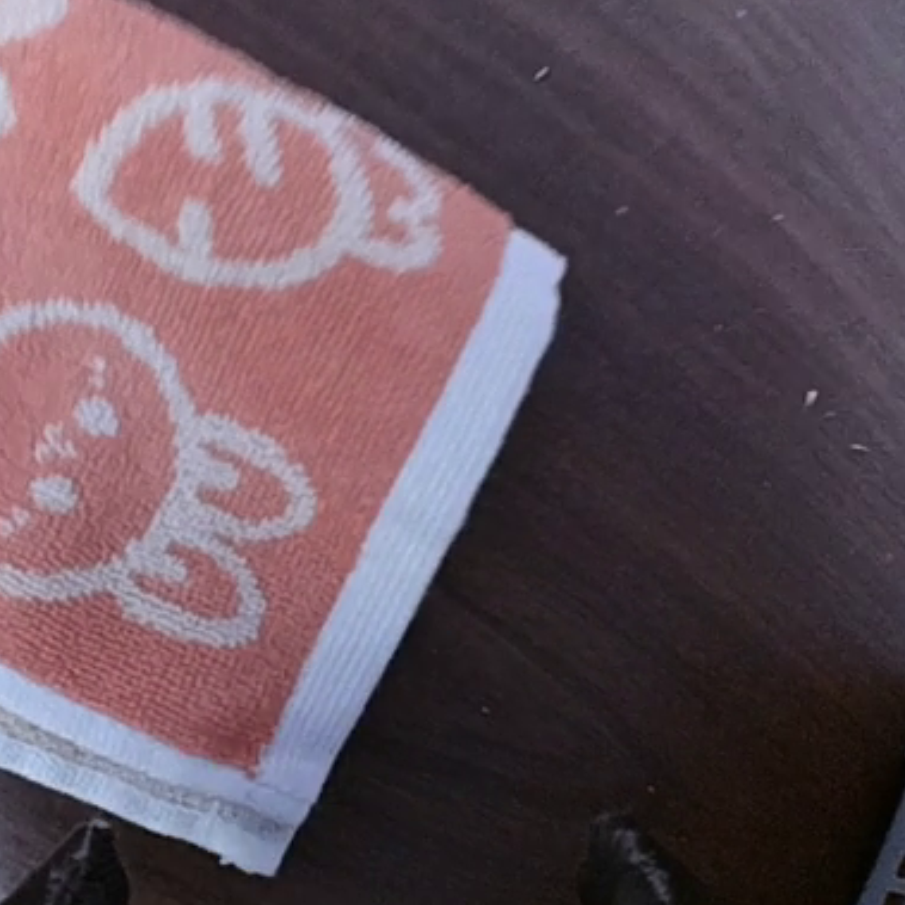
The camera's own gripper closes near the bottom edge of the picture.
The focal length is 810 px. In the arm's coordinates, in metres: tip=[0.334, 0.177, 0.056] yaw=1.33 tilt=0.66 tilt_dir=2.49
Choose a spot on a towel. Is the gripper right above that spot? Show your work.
Towel: pixel (32, 361)
Spot straight below the gripper: (288, 795)
Gap right in the picture ≈ -0.042 m
Gap up in the picture ≈ 0.072 m
Picture right, in the arm's axes = (cos(yaw), sin(yaw)) = (cos(1.33), sin(1.33)) = (0.238, 0.971)
Picture up, in the arm's axes = (-sin(yaw), cos(yaw)) = (-0.971, 0.238)
Move = gap right * picture right + gap up * picture up = -0.042 * (0.238, 0.971) + 0.072 * (-0.971, 0.238) = (-0.080, -0.024) m
New position = tip + move = (0.334, 0.177) + (-0.080, -0.024) = (0.254, 0.153) m
Distance to move = sqrt((-0.080)^2 + (-0.024)^2) = 0.084 m
Lined up (within 0.02 m)? 0.084 >= 0.02, so no
